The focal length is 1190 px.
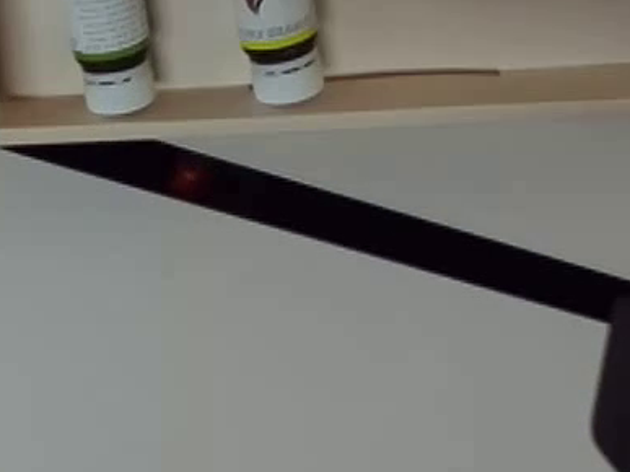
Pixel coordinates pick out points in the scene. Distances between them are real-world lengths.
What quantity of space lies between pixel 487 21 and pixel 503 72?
0.060 feet

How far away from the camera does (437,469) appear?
0.48m

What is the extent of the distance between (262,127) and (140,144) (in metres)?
0.05

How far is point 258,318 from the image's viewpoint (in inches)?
17.07

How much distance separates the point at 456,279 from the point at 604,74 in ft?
0.29

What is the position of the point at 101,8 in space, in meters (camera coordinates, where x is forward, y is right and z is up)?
(0.342, -0.062, 0.066)

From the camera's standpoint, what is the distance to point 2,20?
1.170 ft

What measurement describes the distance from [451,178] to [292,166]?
5.5 cm

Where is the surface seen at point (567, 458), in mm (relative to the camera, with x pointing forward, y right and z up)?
(492, 93, -85)

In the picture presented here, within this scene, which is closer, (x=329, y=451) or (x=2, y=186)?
(x=2, y=186)

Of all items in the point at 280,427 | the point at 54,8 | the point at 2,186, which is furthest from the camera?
the point at 280,427

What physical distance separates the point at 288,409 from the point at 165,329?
0.06m

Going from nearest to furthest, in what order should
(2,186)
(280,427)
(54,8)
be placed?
1. (54,8)
2. (2,186)
3. (280,427)

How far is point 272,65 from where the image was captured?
1.197ft

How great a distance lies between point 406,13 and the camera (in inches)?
15.26

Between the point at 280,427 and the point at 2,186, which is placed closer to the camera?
the point at 2,186

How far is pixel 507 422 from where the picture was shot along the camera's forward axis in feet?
1.57

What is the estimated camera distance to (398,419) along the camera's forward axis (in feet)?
1.53

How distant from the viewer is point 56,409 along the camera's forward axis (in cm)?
43.5

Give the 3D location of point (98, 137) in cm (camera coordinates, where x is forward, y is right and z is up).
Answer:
(35.9, -6.6, 3.0)

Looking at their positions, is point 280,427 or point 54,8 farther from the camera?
point 280,427

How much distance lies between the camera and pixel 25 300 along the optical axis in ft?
1.35

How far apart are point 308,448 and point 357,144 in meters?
0.13
